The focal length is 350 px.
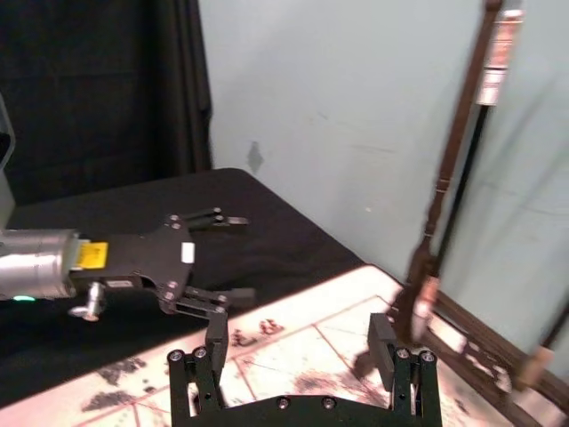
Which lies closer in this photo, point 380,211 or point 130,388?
point 130,388

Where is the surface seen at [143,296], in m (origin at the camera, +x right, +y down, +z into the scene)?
(-0.172, 0.103, 0.431)

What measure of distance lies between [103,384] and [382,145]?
408 millimetres

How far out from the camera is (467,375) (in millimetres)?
283

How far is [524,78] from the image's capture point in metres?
0.29

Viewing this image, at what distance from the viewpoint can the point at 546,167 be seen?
29.8cm

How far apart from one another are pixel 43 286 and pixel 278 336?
0.752ft

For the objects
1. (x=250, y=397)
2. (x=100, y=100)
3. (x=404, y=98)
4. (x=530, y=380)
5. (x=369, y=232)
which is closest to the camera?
(x=530, y=380)

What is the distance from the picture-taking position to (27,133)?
727 millimetres

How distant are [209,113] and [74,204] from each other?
1.350 feet

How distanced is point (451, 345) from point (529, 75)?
237 millimetres

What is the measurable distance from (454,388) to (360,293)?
0.15 m

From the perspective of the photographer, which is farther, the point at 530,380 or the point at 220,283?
the point at 220,283

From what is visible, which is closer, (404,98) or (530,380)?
(530,380)

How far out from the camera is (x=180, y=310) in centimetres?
27.7

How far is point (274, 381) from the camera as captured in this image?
1.103 feet

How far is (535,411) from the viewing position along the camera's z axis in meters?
0.24

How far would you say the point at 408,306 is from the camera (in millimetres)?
310

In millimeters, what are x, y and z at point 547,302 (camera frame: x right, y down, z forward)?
(246, 82, 322)

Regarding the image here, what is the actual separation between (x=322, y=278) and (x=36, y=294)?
1.039 ft

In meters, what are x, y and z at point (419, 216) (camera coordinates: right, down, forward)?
(0.167, 0.004, 0.427)

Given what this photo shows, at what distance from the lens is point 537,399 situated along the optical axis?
245 millimetres

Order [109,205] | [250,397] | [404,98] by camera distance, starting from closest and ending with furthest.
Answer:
[250,397] < [404,98] < [109,205]
